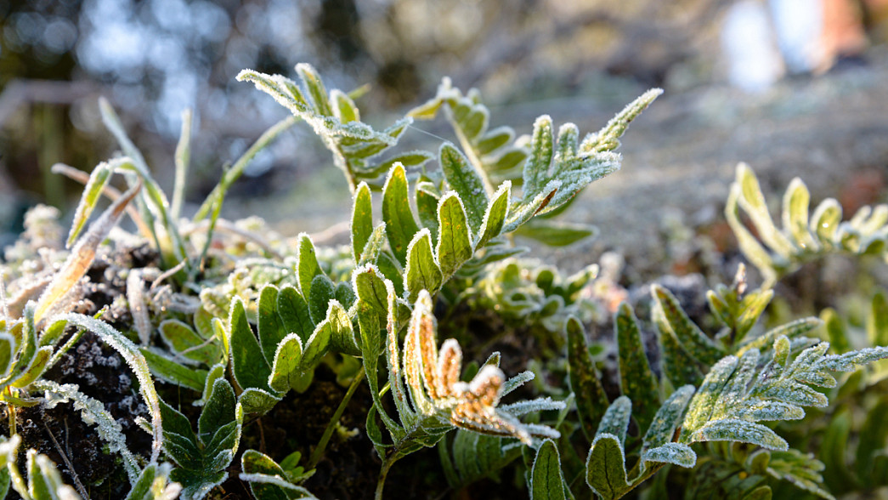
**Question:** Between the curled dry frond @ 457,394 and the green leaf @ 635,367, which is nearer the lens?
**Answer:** the curled dry frond

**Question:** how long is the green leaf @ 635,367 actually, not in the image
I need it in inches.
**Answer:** 1.4 inches

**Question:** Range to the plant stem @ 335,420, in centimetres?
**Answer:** 17.7 centimetres

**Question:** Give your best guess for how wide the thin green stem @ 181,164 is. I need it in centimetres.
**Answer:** 0.4 centimetres

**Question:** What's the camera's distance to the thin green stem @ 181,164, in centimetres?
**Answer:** 24.7 centimetres

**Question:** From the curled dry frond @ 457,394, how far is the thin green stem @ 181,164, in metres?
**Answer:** 0.158 metres

